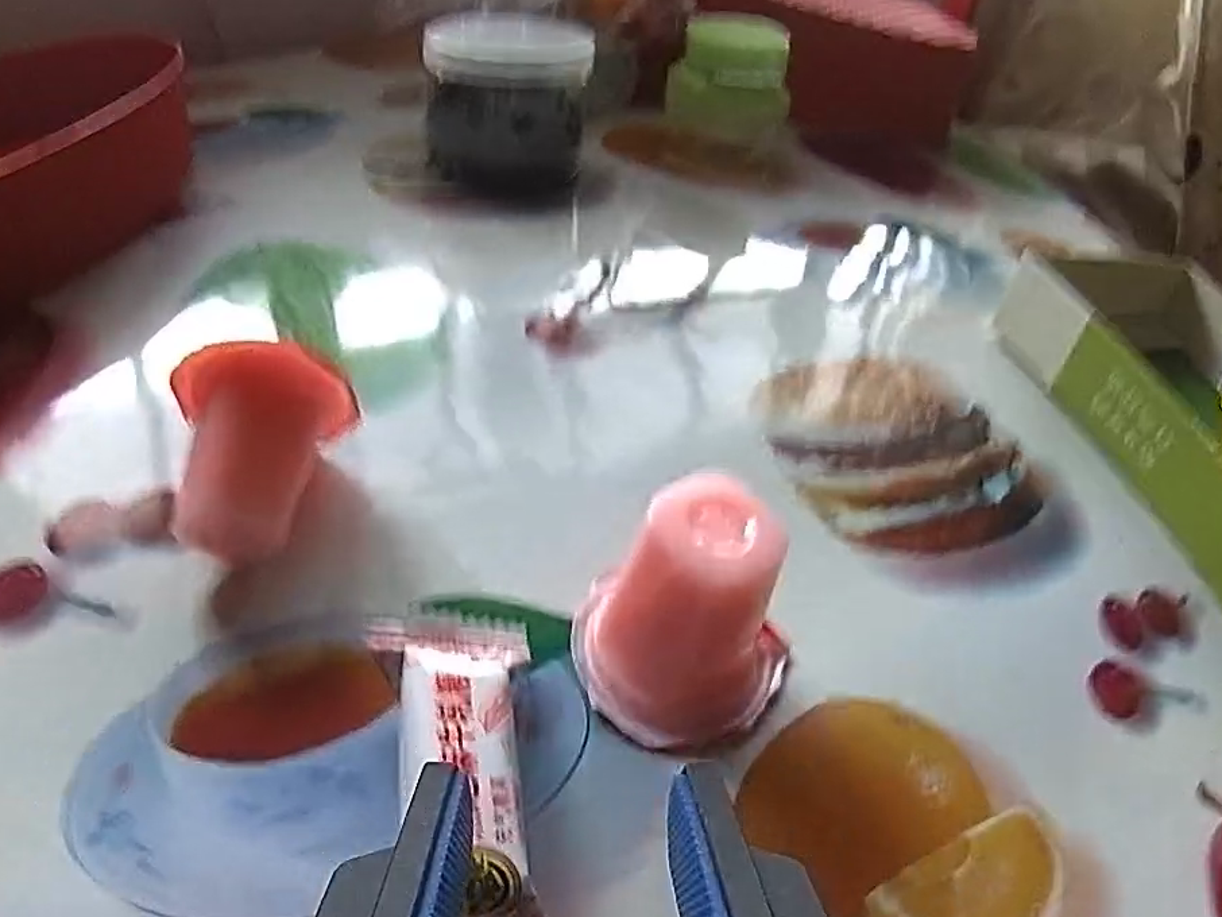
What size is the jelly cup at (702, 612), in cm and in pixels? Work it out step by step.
Actual size ~ 5.4 cm
Opposite edges: (622, 732), (770, 512)
Apparent size = sqrt((770 - 622)**2 + (732 - 512)**2) = 265 px
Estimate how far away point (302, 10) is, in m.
0.42
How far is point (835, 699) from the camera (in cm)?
17.7
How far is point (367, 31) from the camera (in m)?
0.45
